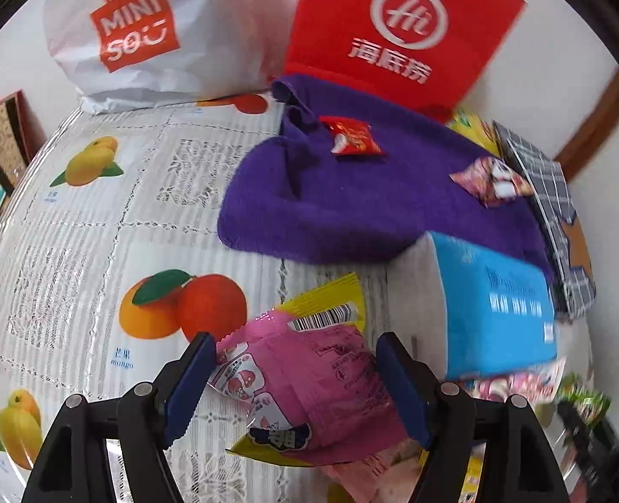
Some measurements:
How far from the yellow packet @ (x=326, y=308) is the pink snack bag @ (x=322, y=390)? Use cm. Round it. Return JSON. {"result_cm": 3}
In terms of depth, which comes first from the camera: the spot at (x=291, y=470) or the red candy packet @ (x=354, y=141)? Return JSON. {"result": "spot at (x=291, y=470)"}
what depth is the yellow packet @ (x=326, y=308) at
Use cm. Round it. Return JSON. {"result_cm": 11}
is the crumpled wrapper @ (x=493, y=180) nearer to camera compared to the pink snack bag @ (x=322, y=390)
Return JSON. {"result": false}
